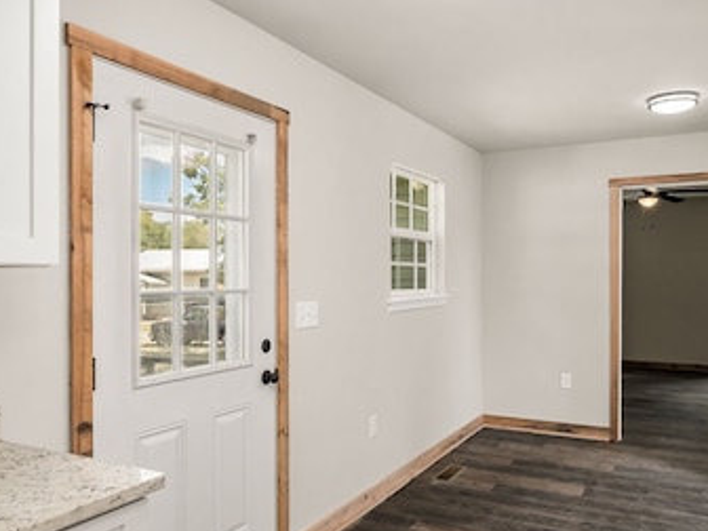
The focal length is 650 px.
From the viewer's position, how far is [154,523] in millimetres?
2227

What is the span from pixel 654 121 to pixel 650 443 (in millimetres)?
2393

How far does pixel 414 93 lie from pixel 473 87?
0.35 m

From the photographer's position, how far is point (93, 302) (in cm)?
206

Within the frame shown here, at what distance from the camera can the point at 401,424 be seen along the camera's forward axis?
3.97m

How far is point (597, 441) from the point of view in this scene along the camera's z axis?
485cm

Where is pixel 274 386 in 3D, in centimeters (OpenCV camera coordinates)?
(-34, 53, 284)

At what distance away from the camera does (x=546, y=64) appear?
3.20 meters

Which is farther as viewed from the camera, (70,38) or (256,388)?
(256,388)

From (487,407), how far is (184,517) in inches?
138

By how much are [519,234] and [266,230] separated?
3.03 m

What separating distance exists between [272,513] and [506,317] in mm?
3072

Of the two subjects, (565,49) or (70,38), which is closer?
(70,38)

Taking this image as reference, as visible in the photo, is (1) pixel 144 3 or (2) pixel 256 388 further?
(2) pixel 256 388

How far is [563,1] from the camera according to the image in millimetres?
2458

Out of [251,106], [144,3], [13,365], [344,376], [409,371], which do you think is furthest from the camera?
[409,371]

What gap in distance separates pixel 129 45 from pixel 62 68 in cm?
30

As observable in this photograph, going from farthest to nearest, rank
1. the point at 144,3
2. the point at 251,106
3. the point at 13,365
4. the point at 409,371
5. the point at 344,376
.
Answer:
1. the point at 409,371
2. the point at 344,376
3. the point at 251,106
4. the point at 144,3
5. the point at 13,365

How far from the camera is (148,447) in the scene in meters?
2.25

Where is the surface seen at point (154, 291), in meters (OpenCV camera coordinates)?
(-0.69, 0.09, 2.29)

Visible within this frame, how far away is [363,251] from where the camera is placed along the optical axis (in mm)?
3578

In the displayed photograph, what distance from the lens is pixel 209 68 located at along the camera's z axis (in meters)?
2.53

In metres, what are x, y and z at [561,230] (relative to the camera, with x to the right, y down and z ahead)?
(1.68, -0.28, 5.10)
